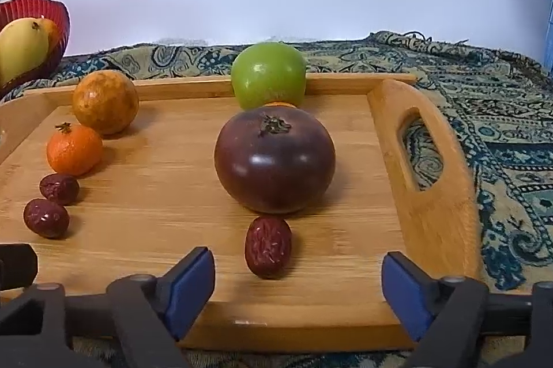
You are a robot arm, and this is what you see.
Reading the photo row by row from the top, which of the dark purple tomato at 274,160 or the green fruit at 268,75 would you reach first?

The green fruit

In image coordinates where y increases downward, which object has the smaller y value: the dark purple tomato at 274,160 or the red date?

The dark purple tomato

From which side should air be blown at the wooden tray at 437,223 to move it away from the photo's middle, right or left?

Left

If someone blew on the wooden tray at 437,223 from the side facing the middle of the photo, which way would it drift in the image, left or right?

Right

